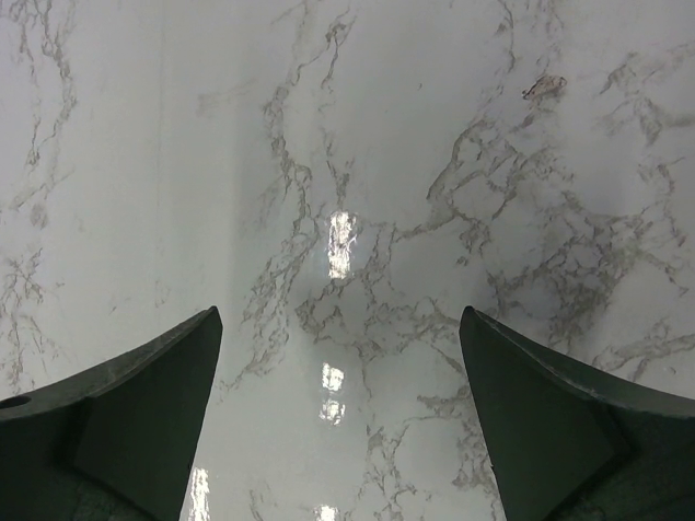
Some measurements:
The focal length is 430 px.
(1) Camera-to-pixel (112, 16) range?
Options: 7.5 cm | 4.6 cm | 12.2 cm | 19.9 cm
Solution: 19.9 cm
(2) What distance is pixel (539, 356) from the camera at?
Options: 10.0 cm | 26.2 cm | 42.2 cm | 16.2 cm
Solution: 10.0 cm
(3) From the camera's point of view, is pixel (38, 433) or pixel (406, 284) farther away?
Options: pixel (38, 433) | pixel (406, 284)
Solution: pixel (406, 284)
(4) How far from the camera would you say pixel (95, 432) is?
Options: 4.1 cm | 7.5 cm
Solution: 7.5 cm
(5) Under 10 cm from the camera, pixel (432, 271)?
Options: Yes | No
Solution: No
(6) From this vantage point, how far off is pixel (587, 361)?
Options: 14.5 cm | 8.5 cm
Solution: 14.5 cm
